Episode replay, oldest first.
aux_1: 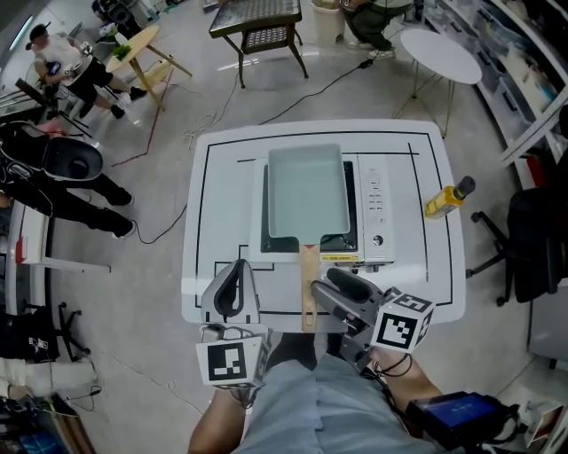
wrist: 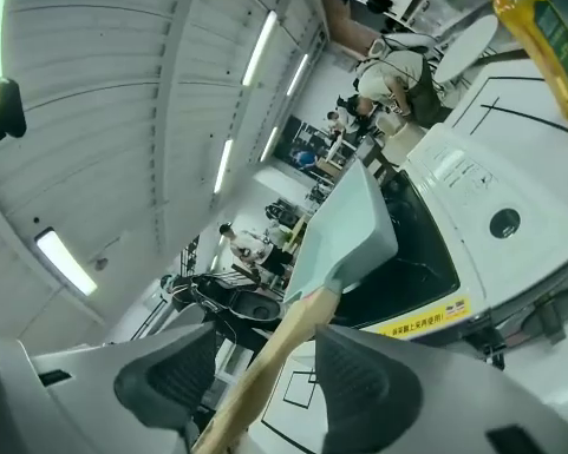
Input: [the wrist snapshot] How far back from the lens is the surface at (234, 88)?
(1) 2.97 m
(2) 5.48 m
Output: 1
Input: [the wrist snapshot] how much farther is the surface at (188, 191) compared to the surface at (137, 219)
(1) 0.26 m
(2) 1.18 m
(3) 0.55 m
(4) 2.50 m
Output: 2
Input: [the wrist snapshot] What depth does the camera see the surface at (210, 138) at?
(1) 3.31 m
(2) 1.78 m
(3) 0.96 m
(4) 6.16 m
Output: 1
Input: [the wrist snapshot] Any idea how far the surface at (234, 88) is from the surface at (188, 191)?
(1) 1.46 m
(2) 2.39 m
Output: 2
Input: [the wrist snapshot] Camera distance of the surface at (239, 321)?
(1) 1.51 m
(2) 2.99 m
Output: 1
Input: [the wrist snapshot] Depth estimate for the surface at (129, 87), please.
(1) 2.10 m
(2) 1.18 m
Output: 2
